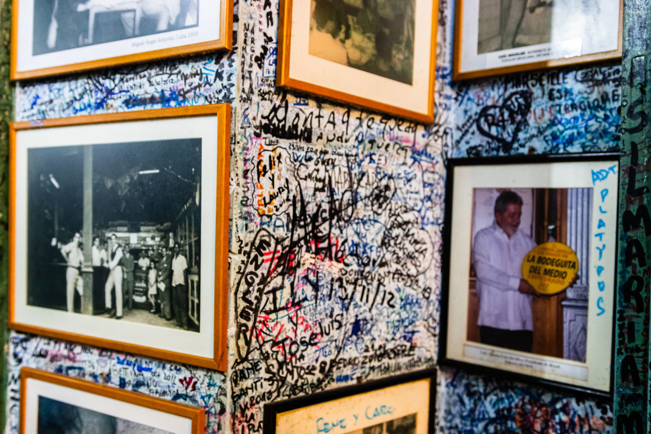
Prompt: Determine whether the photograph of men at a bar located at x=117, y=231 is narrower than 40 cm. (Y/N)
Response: Y

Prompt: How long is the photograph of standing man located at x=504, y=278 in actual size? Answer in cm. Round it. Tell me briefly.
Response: About 21 cm.

